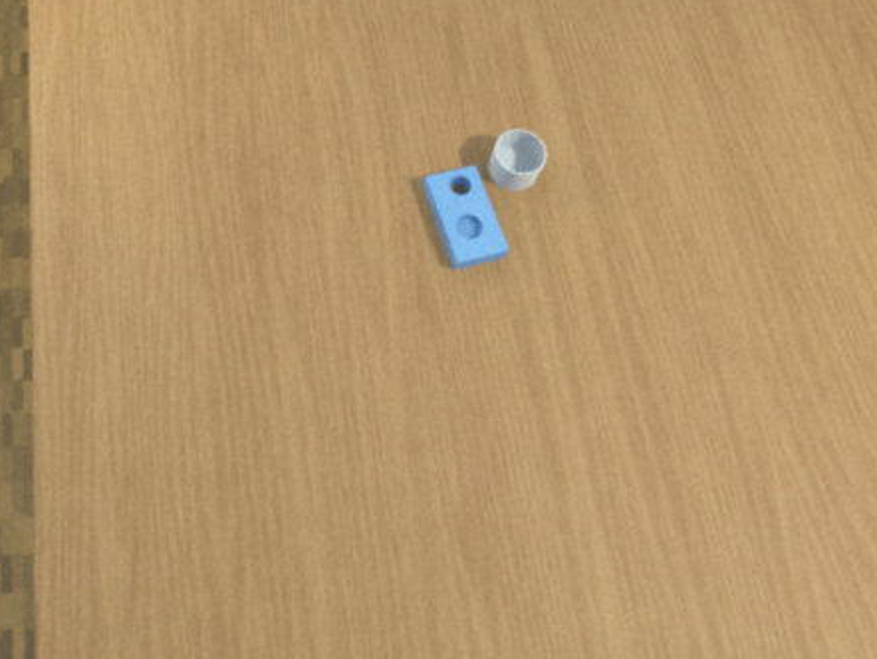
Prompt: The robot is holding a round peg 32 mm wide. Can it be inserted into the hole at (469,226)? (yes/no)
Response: no

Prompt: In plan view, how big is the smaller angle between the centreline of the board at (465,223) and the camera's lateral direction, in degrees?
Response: 71

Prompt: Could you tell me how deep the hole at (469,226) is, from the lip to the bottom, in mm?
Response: 7

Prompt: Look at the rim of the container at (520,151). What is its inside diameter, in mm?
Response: 40

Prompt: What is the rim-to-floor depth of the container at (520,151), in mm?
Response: 22

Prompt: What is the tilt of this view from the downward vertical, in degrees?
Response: 22

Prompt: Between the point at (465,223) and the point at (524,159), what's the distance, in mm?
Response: 82

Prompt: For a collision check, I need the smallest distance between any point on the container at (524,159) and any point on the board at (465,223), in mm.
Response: 14

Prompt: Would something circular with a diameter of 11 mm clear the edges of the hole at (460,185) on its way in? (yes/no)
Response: yes

